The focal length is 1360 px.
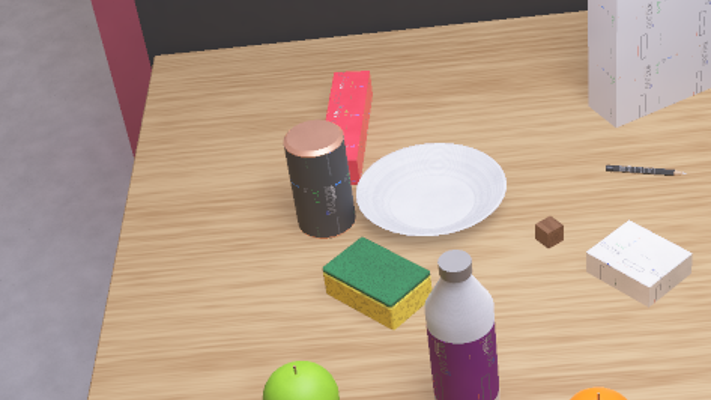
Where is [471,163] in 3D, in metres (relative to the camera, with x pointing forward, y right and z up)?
(1.579, 0.134, 0.043)

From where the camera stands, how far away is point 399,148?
1.65 meters

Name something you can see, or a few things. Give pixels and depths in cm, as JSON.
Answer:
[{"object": "box", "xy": [657, 9], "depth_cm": 155.5}, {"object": "can", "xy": [320, 178], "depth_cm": 146.9}, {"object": "cube", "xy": [549, 232], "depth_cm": 145.7}, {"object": "plate", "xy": [430, 190], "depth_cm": 156.7}]

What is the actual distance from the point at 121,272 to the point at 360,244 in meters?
0.28

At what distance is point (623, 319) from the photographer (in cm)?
137.0

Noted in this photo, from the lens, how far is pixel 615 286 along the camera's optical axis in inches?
55.29

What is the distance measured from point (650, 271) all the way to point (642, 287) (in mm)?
21

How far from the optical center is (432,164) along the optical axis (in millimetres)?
1594

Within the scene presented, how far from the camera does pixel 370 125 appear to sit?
1.69 metres

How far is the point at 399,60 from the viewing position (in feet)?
5.90

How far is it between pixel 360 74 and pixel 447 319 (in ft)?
1.88

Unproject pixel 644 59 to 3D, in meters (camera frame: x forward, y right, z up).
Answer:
(1.587, 0.335, 0.163)

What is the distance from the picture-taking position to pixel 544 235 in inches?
57.56

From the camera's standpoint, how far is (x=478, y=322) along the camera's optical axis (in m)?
1.21

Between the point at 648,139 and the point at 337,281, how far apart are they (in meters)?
0.43
